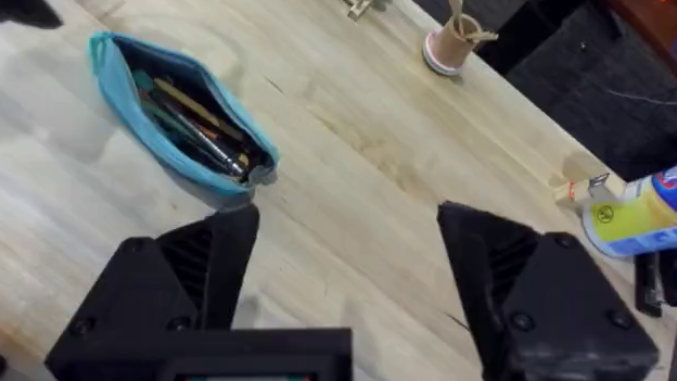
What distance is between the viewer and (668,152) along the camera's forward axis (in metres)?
2.168

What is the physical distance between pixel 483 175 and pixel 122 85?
0.501 m

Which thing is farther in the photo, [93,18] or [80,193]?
[93,18]

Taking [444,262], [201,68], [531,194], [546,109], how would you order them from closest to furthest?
[201,68]
[444,262]
[531,194]
[546,109]

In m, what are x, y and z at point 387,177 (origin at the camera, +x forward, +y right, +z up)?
(0.560, 0.070, 0.019)

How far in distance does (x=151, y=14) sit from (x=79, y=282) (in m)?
0.348

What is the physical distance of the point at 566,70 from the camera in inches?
83.91

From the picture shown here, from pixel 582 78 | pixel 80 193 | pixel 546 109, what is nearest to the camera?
pixel 80 193

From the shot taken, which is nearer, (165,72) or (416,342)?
(165,72)

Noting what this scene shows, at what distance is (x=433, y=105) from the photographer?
628mm

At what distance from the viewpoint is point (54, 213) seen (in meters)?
0.419

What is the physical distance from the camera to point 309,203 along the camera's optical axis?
1.675 ft

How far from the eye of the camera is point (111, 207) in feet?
1.436

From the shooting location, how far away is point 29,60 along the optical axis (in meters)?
0.459

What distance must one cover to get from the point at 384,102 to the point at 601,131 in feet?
6.469

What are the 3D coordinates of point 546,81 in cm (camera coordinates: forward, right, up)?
(204.2, 108.4, 56.7)

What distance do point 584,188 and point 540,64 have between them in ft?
5.777

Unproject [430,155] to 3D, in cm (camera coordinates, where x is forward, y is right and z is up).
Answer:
(59.5, 13.8, 5.2)

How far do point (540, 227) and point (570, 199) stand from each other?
0.221 feet

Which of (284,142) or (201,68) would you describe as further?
(284,142)

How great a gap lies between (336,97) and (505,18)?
75.46 inches

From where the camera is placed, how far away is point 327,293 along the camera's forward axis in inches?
18.95

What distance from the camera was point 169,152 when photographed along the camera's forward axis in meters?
0.425
